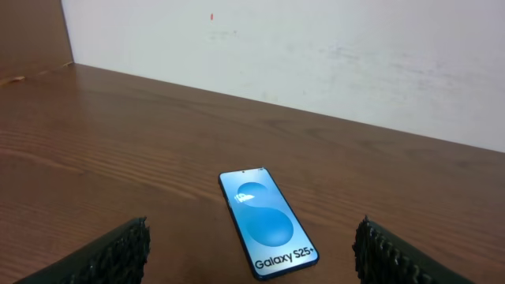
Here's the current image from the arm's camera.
Measured at the fingertips, my distance to the phone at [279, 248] is 19.9 centimetres.
